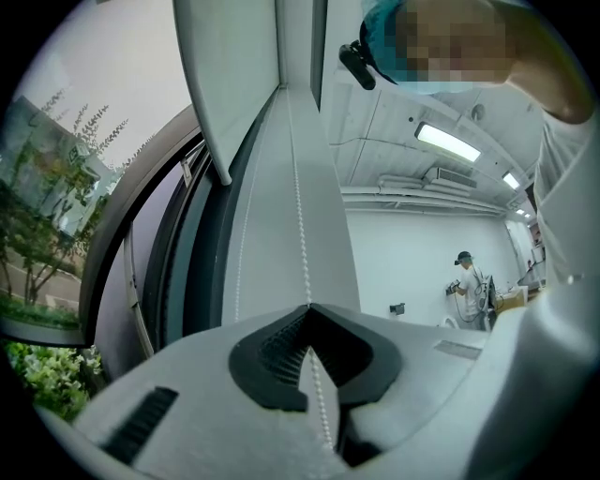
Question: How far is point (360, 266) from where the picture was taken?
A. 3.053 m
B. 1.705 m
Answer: B. 1.705 m

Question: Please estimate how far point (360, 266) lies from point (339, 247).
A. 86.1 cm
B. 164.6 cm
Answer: B. 164.6 cm

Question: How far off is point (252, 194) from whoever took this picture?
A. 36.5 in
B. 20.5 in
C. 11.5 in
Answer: C. 11.5 in

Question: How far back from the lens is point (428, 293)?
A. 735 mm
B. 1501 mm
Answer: B. 1501 mm

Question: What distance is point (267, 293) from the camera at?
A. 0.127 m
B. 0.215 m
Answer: B. 0.215 m

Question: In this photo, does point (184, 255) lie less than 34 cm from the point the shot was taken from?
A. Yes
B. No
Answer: A. Yes

